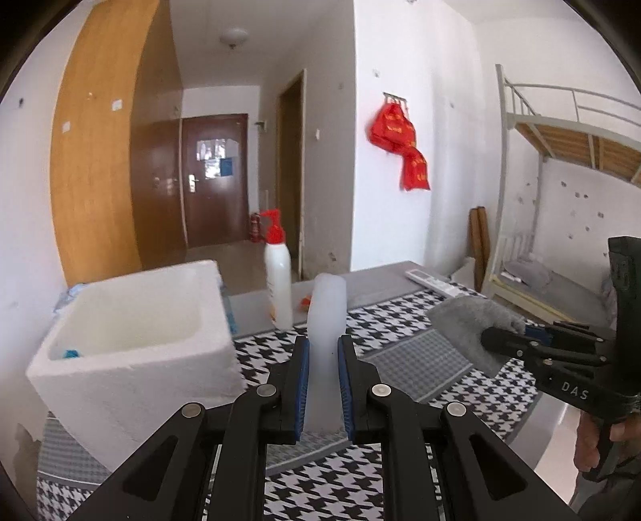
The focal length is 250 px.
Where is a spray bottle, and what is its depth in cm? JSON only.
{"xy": [277, 254], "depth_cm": 37.0}
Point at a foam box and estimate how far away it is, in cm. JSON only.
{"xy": [150, 335], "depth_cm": 22.6}
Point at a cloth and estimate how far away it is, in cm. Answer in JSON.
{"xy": [459, 319], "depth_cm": 17.4}
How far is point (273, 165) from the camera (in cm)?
272.2
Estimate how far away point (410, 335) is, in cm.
40.1
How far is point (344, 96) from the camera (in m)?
1.256
